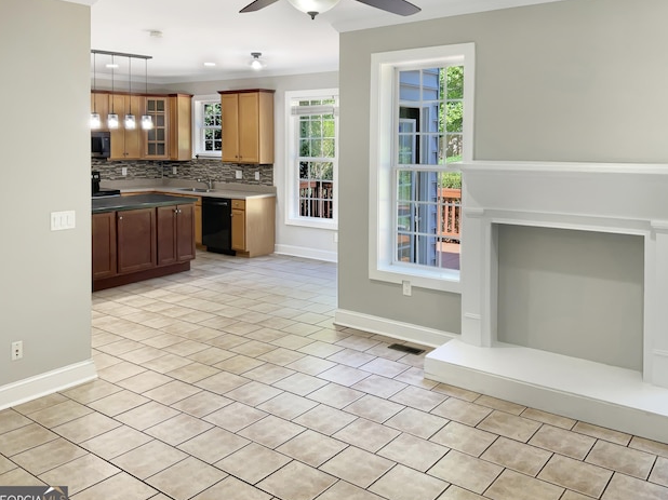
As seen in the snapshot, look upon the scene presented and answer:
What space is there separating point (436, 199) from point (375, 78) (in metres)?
1.06

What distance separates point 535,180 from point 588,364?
4.01 feet

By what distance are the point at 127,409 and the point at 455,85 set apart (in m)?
3.25

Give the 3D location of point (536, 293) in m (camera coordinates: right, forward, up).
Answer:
(1.36, 4.23, -0.29)

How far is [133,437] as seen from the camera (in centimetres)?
333

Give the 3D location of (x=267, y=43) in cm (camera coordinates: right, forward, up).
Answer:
(-67, 637, 209)

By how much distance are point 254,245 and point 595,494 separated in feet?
21.2

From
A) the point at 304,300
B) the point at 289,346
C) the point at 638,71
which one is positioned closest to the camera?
the point at 638,71

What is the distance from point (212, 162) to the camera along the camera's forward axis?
972cm

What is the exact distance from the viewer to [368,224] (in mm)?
5141

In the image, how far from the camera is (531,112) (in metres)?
4.14

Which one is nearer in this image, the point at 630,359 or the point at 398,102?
the point at 630,359

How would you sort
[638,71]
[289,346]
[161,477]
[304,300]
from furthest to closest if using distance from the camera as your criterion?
[304,300] → [289,346] → [638,71] → [161,477]

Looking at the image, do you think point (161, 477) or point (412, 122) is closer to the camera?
point (161, 477)

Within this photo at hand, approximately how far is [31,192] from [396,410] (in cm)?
251

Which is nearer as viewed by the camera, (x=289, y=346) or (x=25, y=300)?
(x=25, y=300)

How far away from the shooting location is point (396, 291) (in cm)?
505

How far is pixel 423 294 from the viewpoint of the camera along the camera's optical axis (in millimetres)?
4879

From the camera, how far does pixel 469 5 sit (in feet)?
14.2

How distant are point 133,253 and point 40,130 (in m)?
3.26

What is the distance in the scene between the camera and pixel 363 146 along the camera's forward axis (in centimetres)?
510

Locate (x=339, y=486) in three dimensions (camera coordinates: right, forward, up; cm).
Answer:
(3, 287, -108)

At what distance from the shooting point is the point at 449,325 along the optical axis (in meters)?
4.75
